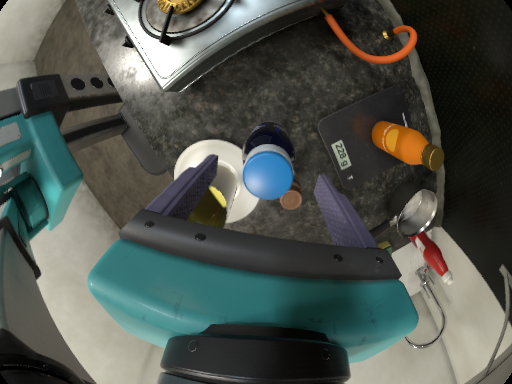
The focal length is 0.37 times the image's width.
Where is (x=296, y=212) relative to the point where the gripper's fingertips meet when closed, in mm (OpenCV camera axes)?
(83, 69, 234)

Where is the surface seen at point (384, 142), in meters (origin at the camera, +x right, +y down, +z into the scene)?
(0.231, -0.089, 0.277)

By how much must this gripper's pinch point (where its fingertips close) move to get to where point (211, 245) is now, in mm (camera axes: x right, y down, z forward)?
(-30, 41, -138)

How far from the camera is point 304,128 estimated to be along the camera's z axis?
352mm

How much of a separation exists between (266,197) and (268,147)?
5.0cm

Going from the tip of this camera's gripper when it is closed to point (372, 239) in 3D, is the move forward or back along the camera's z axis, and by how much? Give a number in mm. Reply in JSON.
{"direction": "back", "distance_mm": 102}

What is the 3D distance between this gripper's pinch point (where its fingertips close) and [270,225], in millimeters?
277

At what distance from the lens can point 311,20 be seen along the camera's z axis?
24.7 centimetres

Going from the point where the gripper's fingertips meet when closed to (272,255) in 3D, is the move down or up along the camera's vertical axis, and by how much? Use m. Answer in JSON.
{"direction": "down", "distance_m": 0.045}

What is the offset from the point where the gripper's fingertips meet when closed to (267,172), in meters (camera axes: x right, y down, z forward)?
(-0.002, 0.002, -0.032)

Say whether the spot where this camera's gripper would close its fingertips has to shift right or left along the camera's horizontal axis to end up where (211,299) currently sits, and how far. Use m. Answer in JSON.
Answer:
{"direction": "left", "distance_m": 0.026}

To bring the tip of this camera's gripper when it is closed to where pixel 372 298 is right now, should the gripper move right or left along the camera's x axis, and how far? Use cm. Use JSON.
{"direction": "right", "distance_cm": 3.0}

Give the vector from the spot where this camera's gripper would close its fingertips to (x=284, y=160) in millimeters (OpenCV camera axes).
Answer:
(13, -9, -36)

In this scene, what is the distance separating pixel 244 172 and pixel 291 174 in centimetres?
4.5

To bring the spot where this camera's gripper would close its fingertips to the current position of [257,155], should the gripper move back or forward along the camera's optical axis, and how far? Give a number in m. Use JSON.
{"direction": "back", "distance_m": 0.036}

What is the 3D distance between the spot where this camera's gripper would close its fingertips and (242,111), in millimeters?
199

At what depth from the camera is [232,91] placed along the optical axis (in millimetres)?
329

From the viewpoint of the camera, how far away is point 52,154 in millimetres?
258

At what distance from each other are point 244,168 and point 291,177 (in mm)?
45

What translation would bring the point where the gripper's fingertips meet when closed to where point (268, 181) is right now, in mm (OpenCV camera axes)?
(-1, 10, -28)
